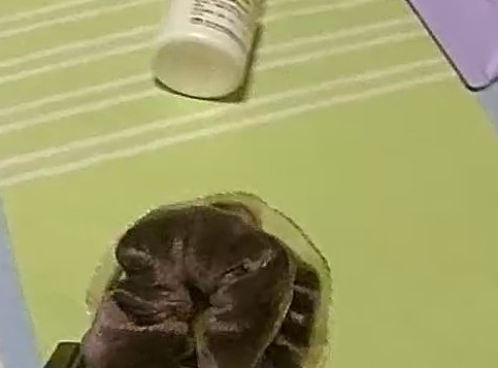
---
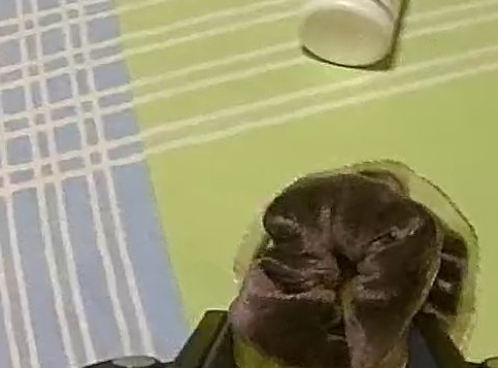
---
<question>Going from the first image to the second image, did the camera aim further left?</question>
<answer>yes</answer>
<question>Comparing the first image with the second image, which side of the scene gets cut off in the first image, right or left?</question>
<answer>left</answer>
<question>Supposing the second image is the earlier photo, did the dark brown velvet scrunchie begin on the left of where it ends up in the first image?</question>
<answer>no</answer>
